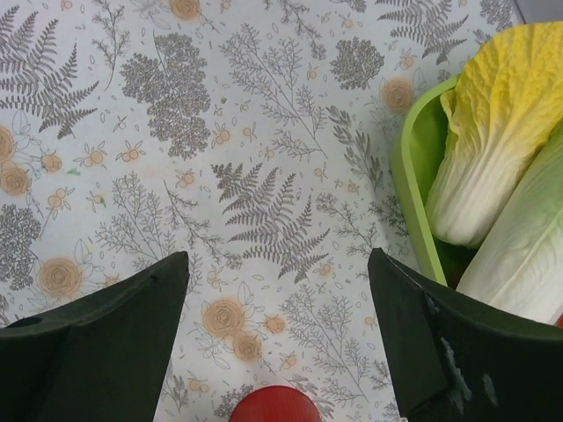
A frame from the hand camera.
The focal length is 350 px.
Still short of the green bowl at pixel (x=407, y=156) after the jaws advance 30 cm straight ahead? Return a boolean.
False
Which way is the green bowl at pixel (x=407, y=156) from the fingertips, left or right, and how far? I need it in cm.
11.4 cm right
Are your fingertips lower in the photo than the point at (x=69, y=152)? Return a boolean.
True
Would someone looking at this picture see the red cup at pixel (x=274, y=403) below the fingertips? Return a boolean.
True
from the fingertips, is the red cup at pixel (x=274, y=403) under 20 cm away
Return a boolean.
False
